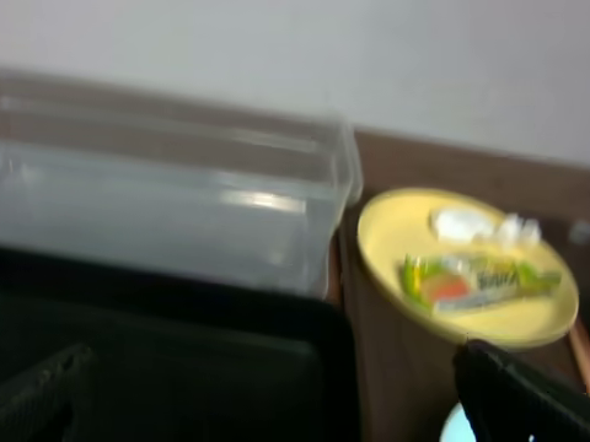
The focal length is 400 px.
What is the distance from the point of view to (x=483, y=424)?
0.286 feet

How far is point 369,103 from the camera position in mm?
578

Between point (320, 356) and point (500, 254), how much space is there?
0.22 m

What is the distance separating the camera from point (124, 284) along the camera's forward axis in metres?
0.26

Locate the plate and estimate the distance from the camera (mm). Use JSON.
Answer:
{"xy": [518, 313], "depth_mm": 331}

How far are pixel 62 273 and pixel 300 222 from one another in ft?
0.54

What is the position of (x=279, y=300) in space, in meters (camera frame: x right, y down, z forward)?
(-0.010, 0.053, 0.265)

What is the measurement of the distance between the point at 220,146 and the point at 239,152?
19 millimetres

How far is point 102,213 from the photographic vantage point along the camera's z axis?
0.28 m

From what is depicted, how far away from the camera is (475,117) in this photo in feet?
1.92

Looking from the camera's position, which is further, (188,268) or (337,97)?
(337,97)

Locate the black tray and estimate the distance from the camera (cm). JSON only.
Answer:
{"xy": [124, 345], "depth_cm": 25.0}

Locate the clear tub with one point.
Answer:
(124, 184)

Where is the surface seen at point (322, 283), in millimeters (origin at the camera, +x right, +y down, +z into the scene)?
(21, 48, 312)

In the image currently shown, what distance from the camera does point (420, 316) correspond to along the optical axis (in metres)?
0.31

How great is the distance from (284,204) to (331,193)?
0.107 ft

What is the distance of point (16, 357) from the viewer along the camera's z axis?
231 mm

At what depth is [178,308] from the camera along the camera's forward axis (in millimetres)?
268

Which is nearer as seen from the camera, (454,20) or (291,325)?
(291,325)

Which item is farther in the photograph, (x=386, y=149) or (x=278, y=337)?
(x=386, y=149)
